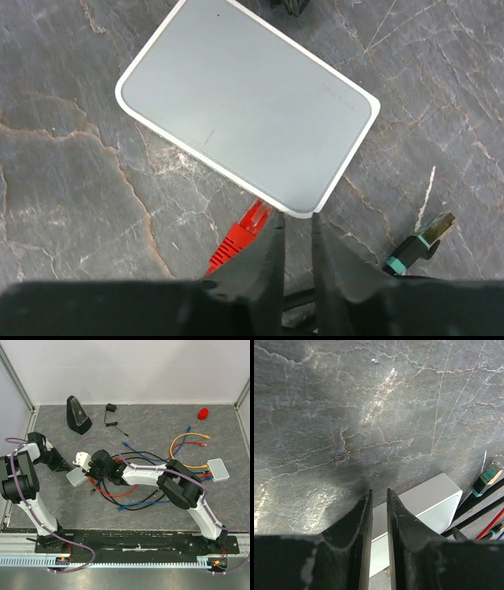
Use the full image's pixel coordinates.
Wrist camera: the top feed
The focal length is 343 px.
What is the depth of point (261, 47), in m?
0.161
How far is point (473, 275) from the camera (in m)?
0.192
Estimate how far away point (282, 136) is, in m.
0.166
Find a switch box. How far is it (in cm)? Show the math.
Location: (245, 100)
Opposite edges: (151, 37), (346, 167)
Apparent size = sqrt((346 - 151)^2 + (167 - 37)^2) = 234 px
Physical size ≈ 11.0 cm
Distance from the camera = focal length * physical size / apparent size = 343 * 11.0 / 234 = 16.1 cm
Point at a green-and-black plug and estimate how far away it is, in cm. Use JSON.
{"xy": [419, 248], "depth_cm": 17.9}
